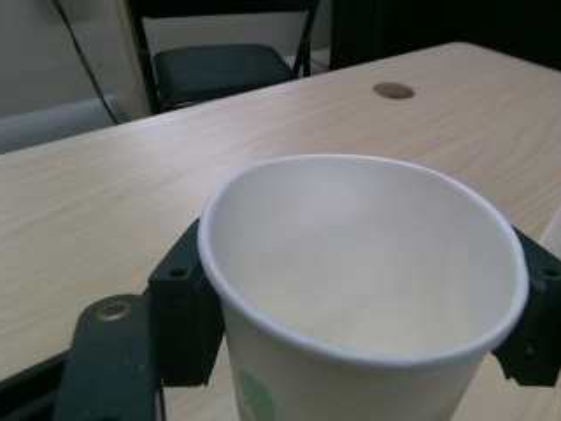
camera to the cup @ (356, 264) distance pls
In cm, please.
10.1

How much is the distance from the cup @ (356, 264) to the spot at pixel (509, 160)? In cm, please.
29.9

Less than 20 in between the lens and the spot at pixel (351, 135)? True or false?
True.

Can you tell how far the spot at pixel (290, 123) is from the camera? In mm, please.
373

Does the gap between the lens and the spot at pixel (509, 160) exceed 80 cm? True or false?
False.

